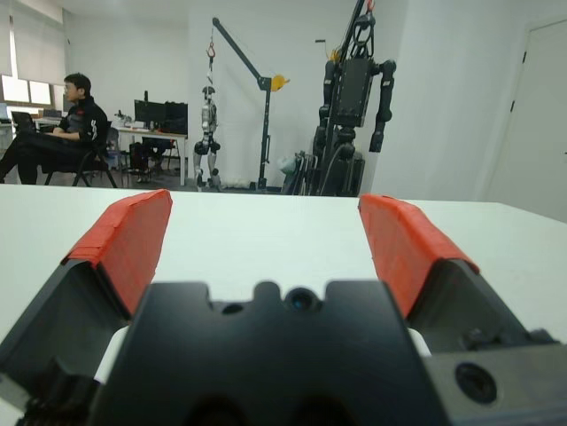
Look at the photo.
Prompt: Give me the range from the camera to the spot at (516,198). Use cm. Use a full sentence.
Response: In this image, the depth of the spot at (516,198) is roughly 250 centimetres.

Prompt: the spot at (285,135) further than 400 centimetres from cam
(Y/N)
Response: N

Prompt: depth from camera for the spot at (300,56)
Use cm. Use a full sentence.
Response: The distance from the camera to the spot at (300,56) is 271 centimetres.

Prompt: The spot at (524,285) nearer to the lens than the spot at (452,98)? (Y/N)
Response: Y

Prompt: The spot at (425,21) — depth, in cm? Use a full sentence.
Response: The distance between the lens and the spot at (425,21) is 231 centimetres.

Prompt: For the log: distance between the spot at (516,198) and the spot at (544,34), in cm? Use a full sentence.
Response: The direct distance between the spot at (516,198) and the spot at (544,34) works out to 148 centimetres.

